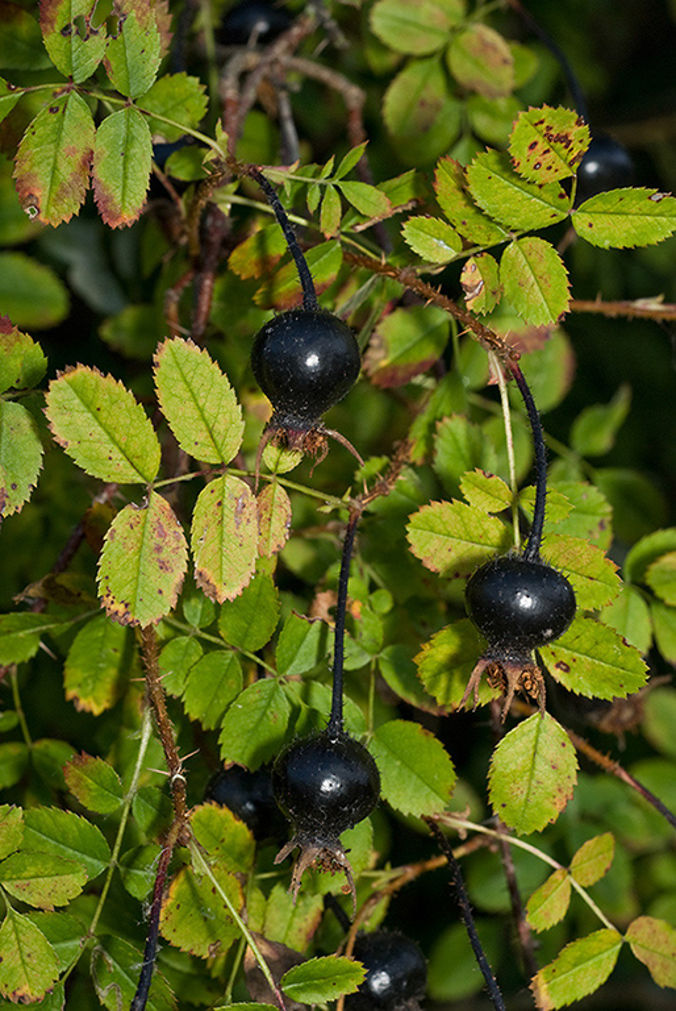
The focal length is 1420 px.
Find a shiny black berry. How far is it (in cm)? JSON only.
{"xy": [324, 798], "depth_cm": 15.6}
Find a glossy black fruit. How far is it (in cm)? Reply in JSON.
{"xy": [304, 365], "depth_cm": 15.4}
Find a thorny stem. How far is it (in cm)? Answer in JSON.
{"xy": [539, 465], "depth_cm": 16.2}
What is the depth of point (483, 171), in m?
0.17
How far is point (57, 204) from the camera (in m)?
0.17
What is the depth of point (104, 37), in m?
0.17
